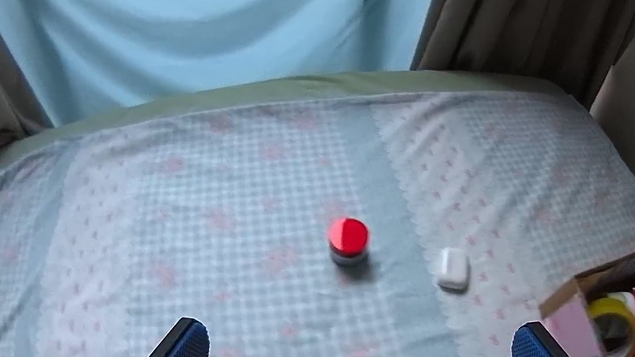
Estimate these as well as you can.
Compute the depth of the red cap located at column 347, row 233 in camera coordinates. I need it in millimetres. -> Somewhere near 472 mm.
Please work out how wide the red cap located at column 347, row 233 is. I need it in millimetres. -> Around 51 mm across.
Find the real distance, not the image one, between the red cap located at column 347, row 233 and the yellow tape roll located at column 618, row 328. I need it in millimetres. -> roughly 403 mm
